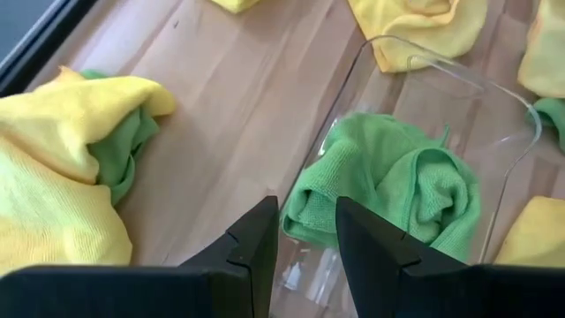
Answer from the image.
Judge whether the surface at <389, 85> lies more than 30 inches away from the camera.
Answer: No.
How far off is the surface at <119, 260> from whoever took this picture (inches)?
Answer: It's roughly 10.4 inches from the lens.
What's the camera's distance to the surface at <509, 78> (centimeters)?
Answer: The camera is 37.8 centimeters from the surface at <509, 78>.
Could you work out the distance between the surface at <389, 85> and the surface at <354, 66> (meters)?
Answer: Straight line: 0.052 meters.
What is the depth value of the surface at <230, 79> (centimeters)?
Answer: Its depth is about 35.3 centimeters.
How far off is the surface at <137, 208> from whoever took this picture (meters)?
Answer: Close to 0.307 meters.
